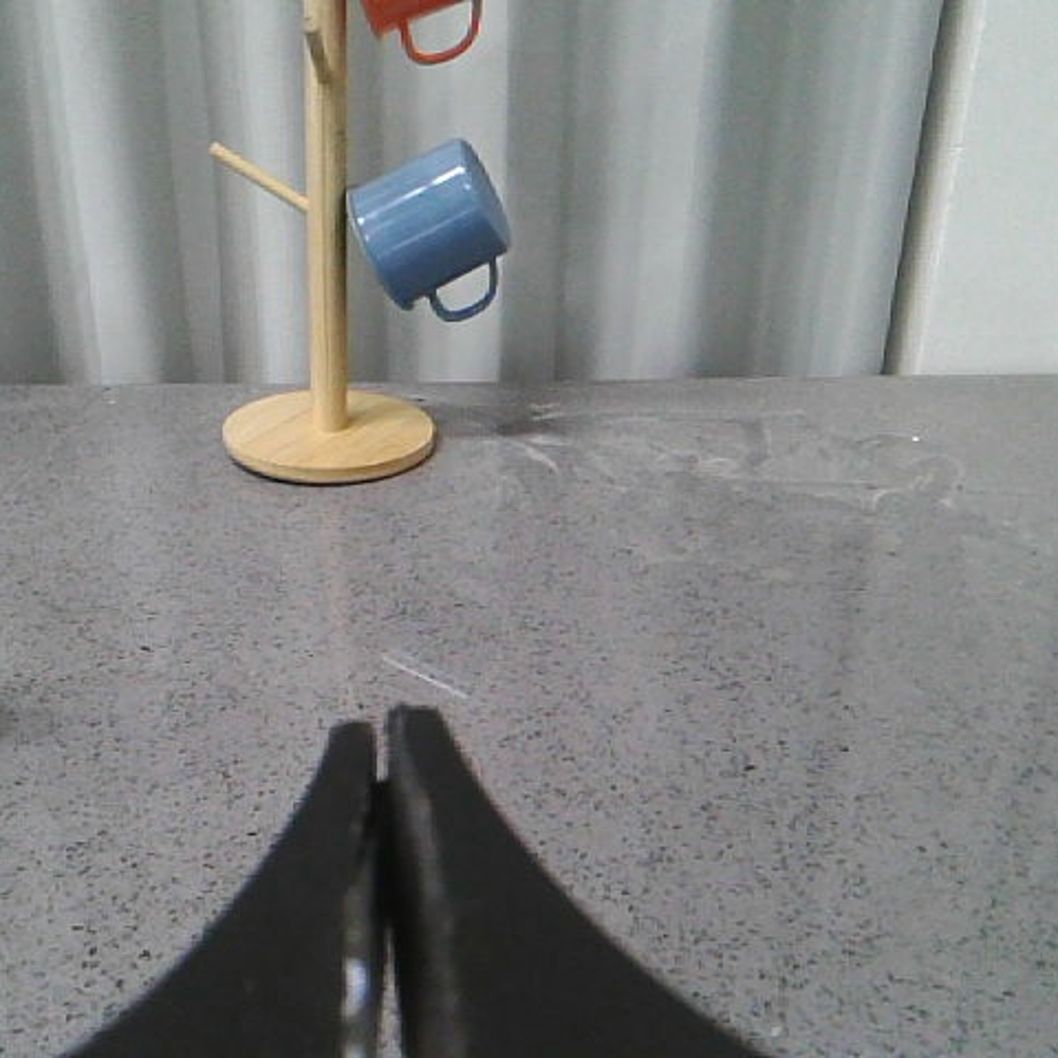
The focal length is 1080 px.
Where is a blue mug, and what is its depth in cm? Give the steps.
Location: (430, 221)
Endpoints: (375, 270), (500, 209)
Apparent size = √((500 − 375)² + (270 − 209)²) = 139 px
Real size ≈ 7.2 cm
Distance from the camera = focal length × real size ÷ apparent size = 1080 × 7.2 ÷ 139 = 55.9 cm
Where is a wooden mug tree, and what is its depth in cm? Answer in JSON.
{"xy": [322, 435], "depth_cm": 63.3}
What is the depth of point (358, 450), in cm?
61.3
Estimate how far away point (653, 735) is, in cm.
38.4
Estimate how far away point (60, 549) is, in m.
0.530
